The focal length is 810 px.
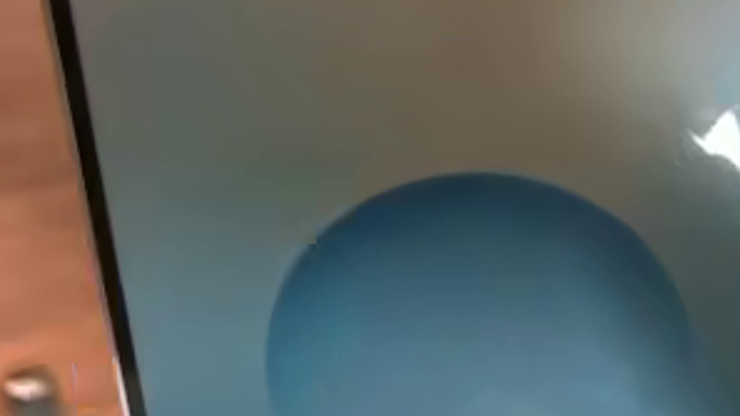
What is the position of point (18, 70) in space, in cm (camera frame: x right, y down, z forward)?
(-8.1, -3.1, 20.6)

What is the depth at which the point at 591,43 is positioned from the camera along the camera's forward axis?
66 mm

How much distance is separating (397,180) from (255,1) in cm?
1.8

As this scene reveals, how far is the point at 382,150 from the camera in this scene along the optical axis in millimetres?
71

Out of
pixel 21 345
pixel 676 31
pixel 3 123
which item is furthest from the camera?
pixel 21 345

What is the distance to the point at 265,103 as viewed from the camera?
0.231 ft

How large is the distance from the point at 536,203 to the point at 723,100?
0.058 ft

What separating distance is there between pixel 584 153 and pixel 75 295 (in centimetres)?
20.6

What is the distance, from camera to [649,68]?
0.065m

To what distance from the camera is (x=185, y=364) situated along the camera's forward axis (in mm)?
78

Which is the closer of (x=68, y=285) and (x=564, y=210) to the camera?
(x=564, y=210)

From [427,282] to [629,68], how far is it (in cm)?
2.6

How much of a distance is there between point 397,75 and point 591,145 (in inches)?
0.68

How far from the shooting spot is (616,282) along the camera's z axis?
0.071 m

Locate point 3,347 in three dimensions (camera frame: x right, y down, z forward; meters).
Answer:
(-0.101, 0.040, 0.236)

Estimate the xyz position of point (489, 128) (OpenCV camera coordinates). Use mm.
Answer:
(10, -7, 69)

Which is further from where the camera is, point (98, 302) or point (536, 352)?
point (98, 302)

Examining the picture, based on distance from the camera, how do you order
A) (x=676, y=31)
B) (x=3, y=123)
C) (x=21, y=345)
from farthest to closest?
(x=21, y=345)
(x=3, y=123)
(x=676, y=31)

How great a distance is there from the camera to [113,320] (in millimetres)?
78

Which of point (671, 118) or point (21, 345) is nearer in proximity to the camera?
point (671, 118)

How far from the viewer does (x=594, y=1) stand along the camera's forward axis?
0.212 ft

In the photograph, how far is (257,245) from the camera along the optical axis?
74 mm

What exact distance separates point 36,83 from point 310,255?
0.158 meters
